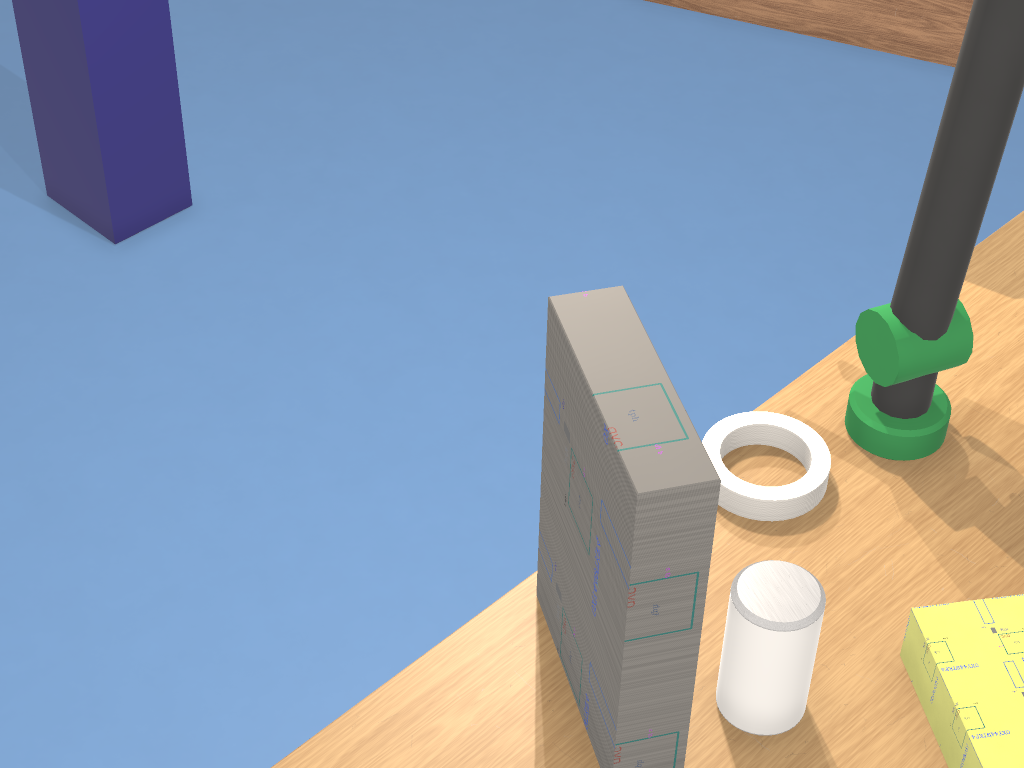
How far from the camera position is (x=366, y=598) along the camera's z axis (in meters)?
2.62

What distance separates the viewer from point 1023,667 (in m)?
1.31

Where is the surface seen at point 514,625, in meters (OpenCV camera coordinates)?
(0.002, 0.185, 1.406)

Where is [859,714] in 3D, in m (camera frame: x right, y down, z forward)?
(0.255, 0.243, 1.347)

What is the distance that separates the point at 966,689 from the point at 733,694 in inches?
6.44

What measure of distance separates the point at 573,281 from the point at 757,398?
16.44 inches

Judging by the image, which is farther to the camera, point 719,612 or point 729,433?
point 729,433

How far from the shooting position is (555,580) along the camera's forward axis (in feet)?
4.44

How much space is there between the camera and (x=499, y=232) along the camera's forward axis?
328.9 centimetres

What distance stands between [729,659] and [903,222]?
216.6 centimetres

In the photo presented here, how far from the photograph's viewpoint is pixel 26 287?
3.15m

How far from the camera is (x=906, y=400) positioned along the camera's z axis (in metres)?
1.53

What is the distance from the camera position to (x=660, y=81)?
3683 millimetres

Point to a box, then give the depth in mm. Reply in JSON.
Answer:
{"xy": [622, 530], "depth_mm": 1139}

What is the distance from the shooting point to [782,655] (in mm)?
1267

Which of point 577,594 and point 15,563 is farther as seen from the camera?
point 15,563

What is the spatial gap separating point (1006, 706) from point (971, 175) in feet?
1.27

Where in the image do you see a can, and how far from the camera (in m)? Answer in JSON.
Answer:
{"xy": [769, 646], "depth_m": 1.262}

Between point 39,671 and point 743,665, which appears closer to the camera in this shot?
point 743,665
